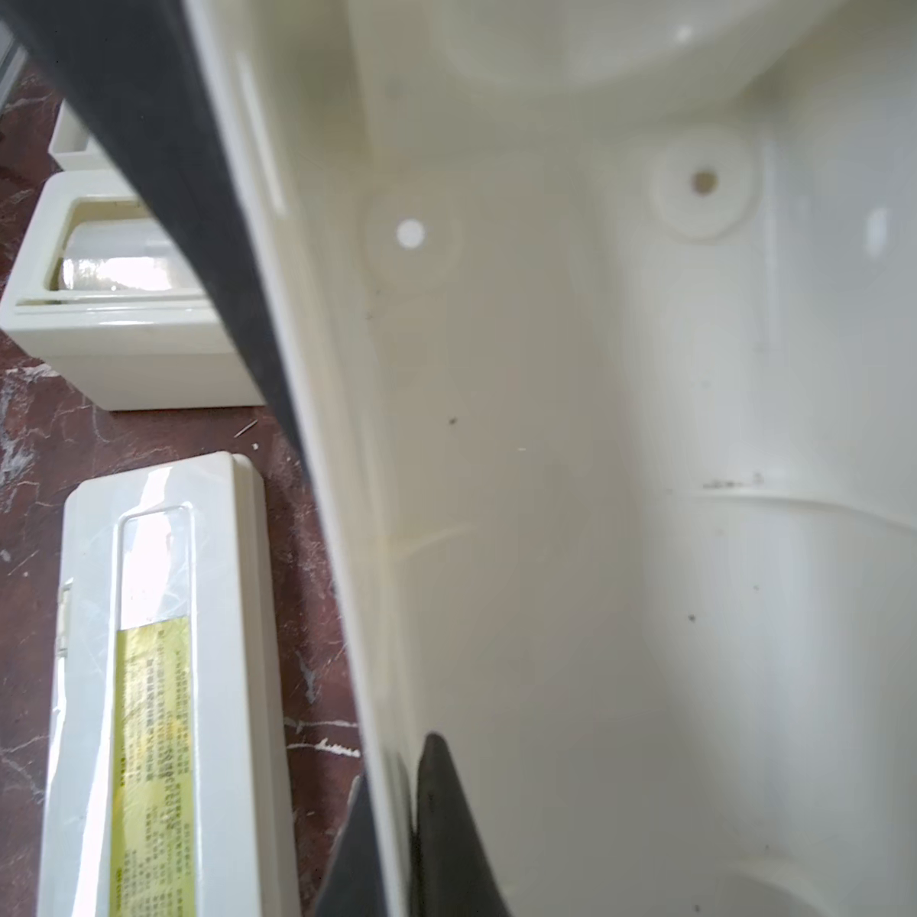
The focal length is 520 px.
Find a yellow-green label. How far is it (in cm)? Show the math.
Location: (154, 813)
Edge pixels: (115, 766), (192, 766)
Size in pixels = 192 - 115 = 77 px
Real size ≈ 3.0 cm
Depth = focal length · real size / size in pixels = 520 · 3.0 / 77 = 20.3 cm
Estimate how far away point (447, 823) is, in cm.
6.8
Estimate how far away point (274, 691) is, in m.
0.225
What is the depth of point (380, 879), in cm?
6.0
